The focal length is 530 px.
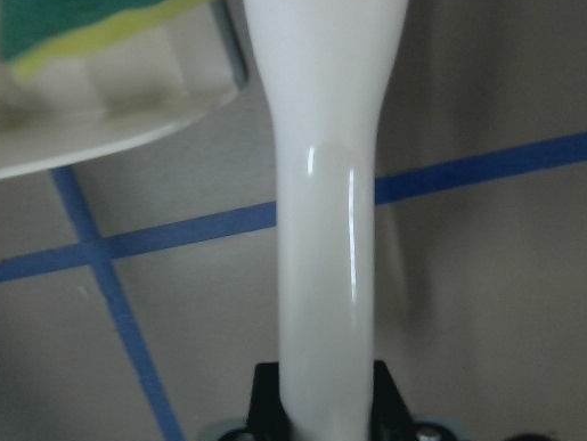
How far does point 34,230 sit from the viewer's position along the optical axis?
209 mm

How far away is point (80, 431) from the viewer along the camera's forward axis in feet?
0.815

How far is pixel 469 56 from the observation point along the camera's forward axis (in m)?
0.167

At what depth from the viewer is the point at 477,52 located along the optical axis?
167mm

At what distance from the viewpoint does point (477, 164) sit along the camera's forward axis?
181 millimetres

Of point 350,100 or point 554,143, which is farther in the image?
point 554,143

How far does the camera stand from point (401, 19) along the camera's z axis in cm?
11.2

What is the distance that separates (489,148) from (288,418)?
111mm

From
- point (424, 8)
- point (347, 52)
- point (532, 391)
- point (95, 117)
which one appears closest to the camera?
point (347, 52)

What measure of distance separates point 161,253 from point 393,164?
95mm

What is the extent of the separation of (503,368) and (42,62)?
0.205 metres

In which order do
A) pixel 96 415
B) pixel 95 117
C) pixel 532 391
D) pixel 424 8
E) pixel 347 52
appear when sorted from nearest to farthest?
pixel 347 52 → pixel 424 8 → pixel 95 117 → pixel 532 391 → pixel 96 415

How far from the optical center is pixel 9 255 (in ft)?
0.706

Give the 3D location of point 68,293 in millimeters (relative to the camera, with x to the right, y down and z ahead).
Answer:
(-94, 30, 219)

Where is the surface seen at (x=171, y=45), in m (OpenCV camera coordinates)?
(-0.040, -0.058, 0.173)

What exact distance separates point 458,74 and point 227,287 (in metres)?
0.115

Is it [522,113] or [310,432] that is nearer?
[310,432]

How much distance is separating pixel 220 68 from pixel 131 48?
0.031m

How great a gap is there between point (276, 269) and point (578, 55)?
0.409 feet

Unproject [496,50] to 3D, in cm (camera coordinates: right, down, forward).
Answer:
(6.4, -5.3, 16.6)

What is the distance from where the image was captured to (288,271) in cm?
11.7

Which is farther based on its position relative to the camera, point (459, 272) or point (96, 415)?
point (96, 415)

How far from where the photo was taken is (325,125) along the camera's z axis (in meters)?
0.108
